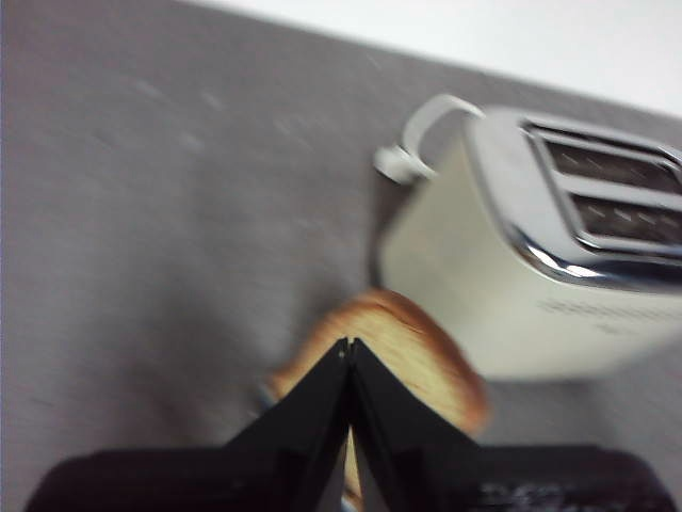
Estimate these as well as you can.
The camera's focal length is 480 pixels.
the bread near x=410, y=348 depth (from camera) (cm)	26.6
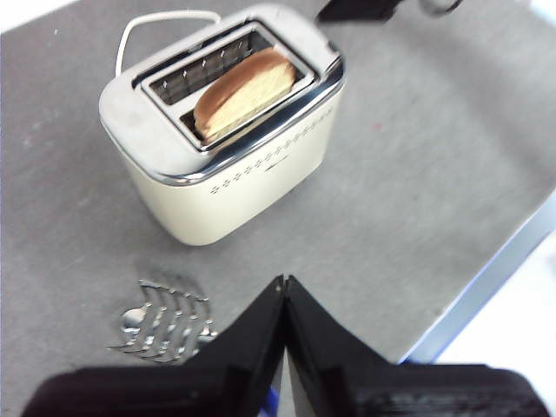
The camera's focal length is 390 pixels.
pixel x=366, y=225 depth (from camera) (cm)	54.7
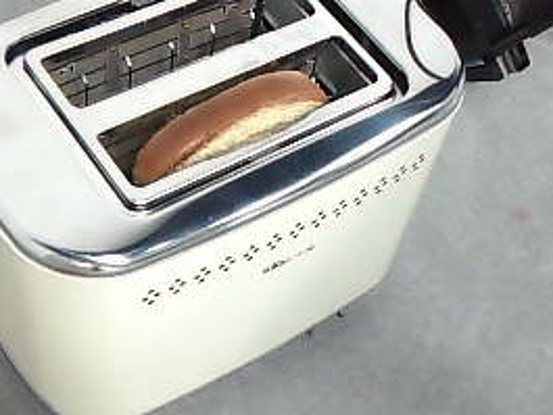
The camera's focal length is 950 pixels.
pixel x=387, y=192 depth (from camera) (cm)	49.2
